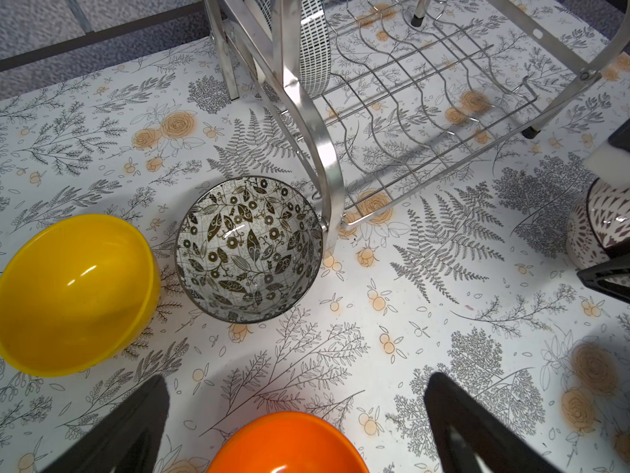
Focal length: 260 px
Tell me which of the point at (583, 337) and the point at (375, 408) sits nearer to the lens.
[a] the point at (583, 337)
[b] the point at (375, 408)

[b] the point at (375, 408)

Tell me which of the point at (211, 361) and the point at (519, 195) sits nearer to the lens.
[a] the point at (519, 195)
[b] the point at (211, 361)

[b] the point at (211, 361)

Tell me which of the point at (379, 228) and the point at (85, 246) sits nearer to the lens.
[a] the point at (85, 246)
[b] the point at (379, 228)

[a] the point at (85, 246)

